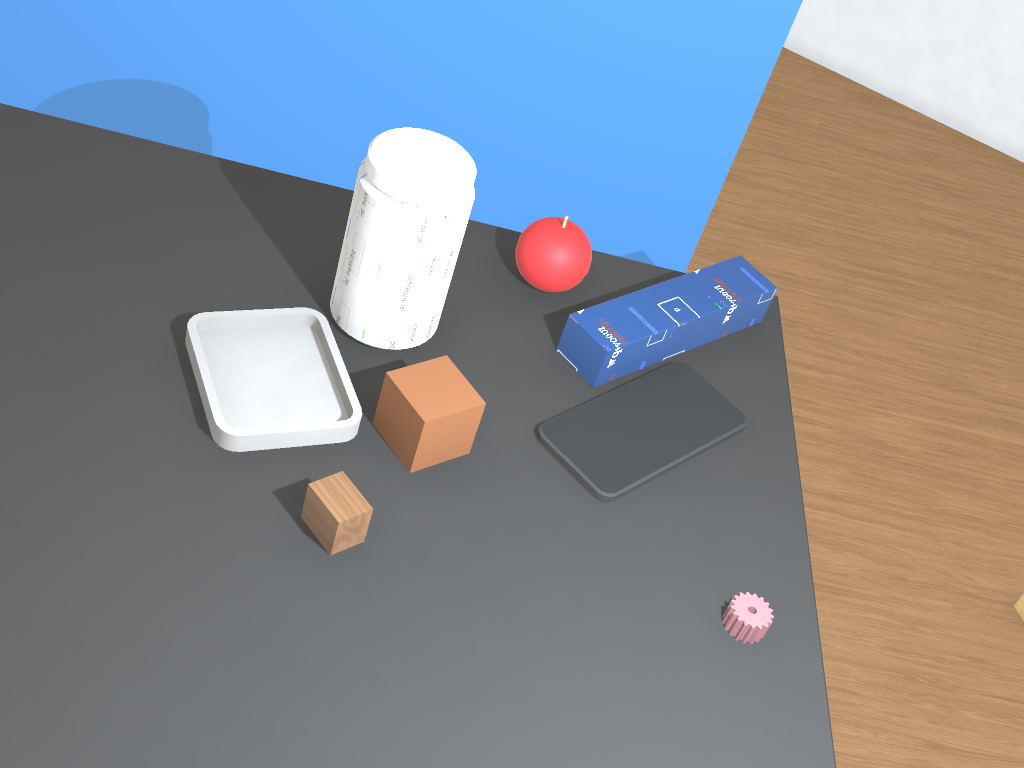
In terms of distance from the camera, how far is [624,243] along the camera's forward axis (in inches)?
61.78

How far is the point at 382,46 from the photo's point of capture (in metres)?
1.424

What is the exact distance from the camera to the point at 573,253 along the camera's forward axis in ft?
3.502

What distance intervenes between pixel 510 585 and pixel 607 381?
0.220 metres

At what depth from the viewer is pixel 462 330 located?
1.043 m

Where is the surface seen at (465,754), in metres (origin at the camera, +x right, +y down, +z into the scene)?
(-0.026, 0.208, 0.781)

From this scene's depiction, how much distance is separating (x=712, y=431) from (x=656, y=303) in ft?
0.368

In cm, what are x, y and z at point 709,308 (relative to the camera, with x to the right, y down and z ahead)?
(15.3, -5.8, 107.6)

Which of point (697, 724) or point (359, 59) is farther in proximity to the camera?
point (359, 59)

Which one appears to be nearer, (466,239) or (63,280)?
(63,280)

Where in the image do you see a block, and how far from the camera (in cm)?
(336, 512), 84.3 cm

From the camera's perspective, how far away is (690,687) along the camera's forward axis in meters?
0.855

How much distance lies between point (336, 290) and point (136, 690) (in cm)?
34.3

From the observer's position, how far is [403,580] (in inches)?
33.80

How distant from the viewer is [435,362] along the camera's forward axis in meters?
0.936

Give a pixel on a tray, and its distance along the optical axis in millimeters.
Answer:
(271,379), 951 millimeters

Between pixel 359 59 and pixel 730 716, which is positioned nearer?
pixel 730 716

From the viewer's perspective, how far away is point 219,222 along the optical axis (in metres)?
1.062

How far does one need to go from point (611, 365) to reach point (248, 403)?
0.269 meters
